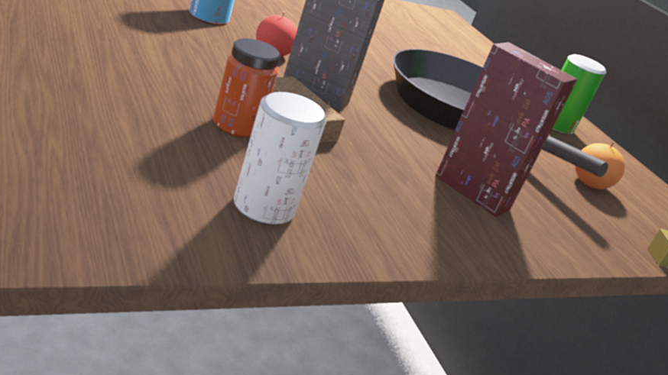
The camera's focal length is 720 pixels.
Q1. The spot at pixel (372, 69) or the box at pixel (333, 43), farther from camera?
A1. the spot at pixel (372, 69)

Q2. please estimate depth for the can at pixel (279, 157)
A2. 68.4 cm

Q3. Identify whichever of the spot at pixel (354, 121) and the spot at pixel (497, 156) lies farther from the camera.
A3. the spot at pixel (354, 121)

Q4. How far from the box at pixel (333, 43) is the can at pixel (279, 157)?
A4. 34.7 cm

Q5. So how far away from us is the spot at pixel (342, 358) in this picture?
A5. 173.1 cm

